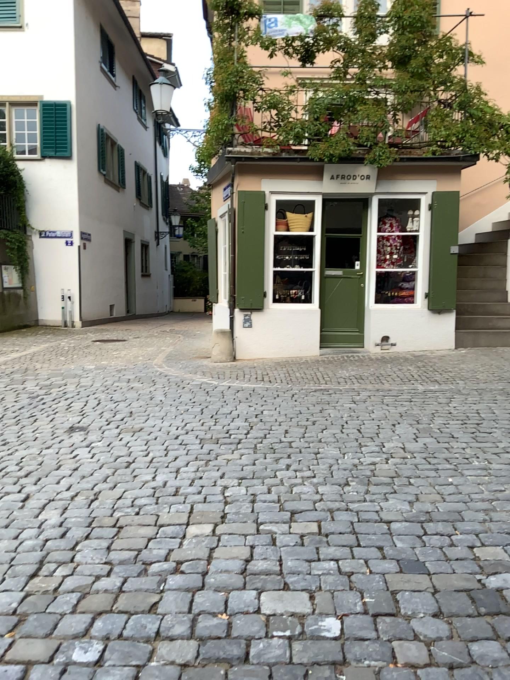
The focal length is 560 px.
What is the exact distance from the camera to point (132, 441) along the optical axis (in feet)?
14.6

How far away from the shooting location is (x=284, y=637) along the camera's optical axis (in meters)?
2.07

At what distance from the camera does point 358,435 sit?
4484 mm

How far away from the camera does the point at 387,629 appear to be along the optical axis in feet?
6.92

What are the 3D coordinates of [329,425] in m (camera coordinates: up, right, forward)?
(-0.74, 0.62, 4.79)

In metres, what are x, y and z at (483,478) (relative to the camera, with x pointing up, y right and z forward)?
(-0.88, 1.42, 3.53)

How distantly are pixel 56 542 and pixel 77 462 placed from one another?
1.18 metres

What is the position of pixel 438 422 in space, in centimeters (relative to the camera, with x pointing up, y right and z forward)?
(-71, 154, 478)

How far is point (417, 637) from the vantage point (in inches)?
81.2

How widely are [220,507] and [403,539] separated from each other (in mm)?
1014

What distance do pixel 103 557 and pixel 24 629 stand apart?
544 millimetres

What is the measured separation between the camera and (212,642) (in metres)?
2.05

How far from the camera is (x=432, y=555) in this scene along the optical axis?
2633 millimetres

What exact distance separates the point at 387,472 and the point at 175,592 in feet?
5.79

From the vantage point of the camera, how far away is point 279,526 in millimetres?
2939

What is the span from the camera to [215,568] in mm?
2549
